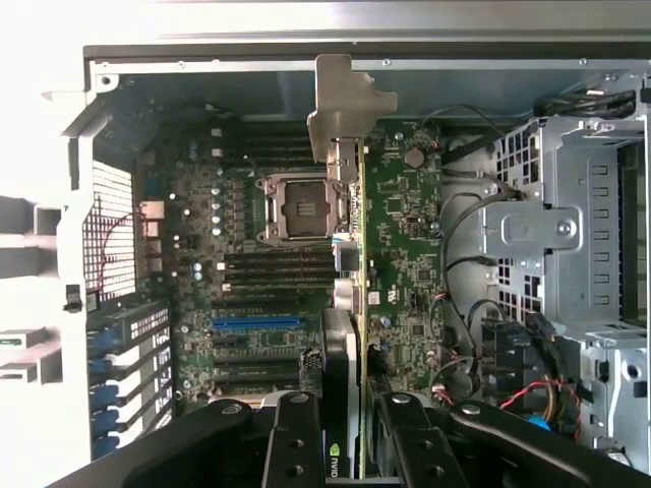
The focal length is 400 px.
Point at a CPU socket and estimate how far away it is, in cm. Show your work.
Location: (306, 203)
Edges: (301, 173), (302, 240)
Span in the image = √((302 − 301)² + (240 − 173)²) = 67 px
Physical span ≈ 6.9 cm
Distance from the camera = focal length × physical span / span in the image = 400 × 6.9 / 67 = 41.2 cm
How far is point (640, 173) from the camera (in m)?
0.33
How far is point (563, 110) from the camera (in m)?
0.34
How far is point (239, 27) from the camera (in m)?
0.27
